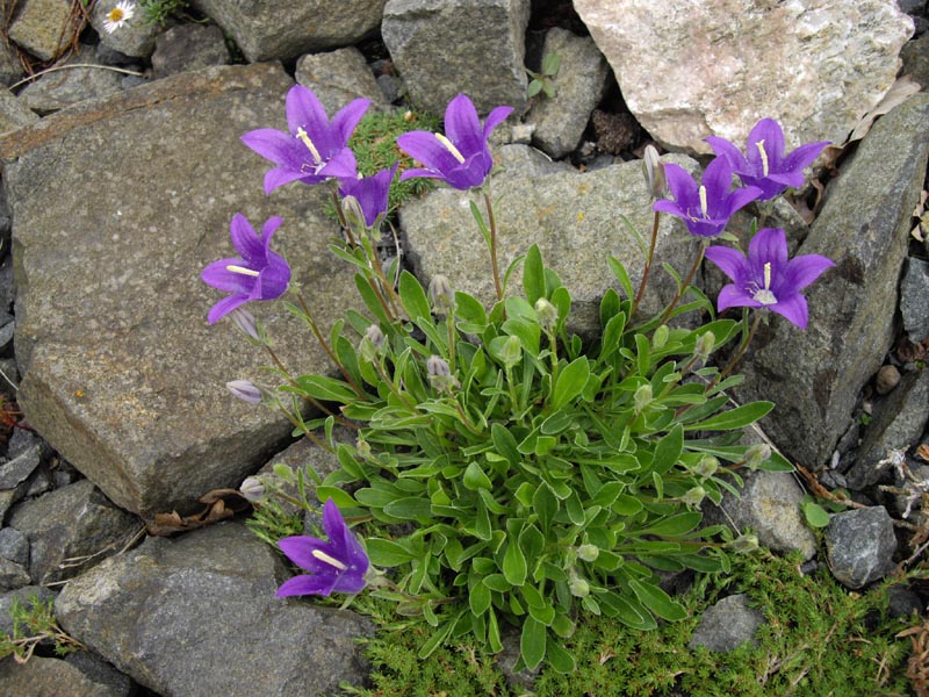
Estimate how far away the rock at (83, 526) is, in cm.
50.8
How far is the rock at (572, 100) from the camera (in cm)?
63.5
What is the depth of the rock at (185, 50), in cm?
65.8
